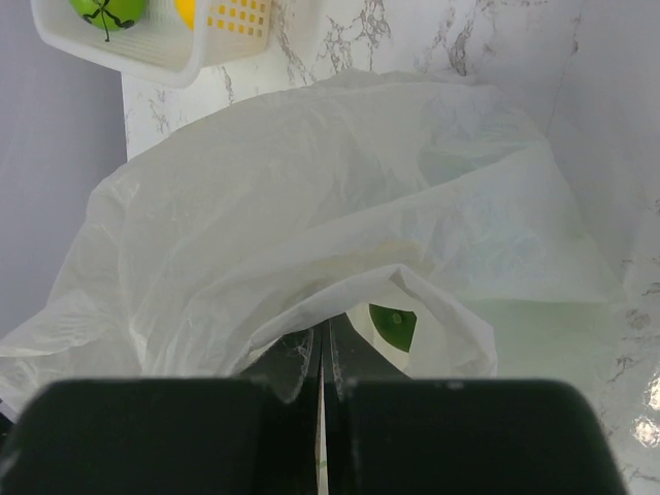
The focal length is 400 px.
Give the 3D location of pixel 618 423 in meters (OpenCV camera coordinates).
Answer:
(0.199, 0.120, 0.273)

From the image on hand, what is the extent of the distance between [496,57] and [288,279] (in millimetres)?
248

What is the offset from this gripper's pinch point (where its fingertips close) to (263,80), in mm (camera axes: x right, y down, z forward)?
(-64, -193, 263)

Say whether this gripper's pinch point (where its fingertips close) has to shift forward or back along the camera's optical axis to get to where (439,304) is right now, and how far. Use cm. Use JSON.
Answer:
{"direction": "back", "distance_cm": 2.5}

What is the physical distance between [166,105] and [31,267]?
353 mm

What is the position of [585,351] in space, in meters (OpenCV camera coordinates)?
(0.176, 0.070, 0.273)

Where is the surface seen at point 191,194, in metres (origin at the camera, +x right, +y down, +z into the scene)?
(-0.041, -0.016, 0.122)

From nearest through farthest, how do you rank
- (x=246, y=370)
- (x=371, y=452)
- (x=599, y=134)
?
(x=371, y=452) → (x=246, y=370) → (x=599, y=134)

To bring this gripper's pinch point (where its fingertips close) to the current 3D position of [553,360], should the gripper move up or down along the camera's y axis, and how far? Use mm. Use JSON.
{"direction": "down", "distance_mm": 58}

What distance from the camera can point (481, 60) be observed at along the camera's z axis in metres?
0.28

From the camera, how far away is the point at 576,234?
0.26 m

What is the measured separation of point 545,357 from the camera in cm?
28.4

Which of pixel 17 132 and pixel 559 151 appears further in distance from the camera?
pixel 17 132

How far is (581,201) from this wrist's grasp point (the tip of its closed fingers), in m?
0.20

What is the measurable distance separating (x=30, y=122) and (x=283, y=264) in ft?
2.14

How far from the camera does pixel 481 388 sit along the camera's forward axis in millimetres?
33

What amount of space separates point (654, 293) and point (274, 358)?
0.26m

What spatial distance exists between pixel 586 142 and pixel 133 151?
595 mm

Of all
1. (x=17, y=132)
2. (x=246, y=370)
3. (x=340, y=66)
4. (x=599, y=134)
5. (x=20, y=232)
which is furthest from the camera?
(x=20, y=232)

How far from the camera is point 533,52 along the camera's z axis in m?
0.26

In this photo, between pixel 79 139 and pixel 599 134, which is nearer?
pixel 599 134

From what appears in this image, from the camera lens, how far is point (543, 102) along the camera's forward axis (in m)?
0.26

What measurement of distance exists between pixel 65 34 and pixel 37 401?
1.874ft

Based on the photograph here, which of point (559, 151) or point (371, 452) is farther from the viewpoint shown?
point (559, 151)

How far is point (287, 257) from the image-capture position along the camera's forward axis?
109mm

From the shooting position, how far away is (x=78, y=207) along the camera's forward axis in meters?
0.66

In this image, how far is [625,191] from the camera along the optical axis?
24.3cm
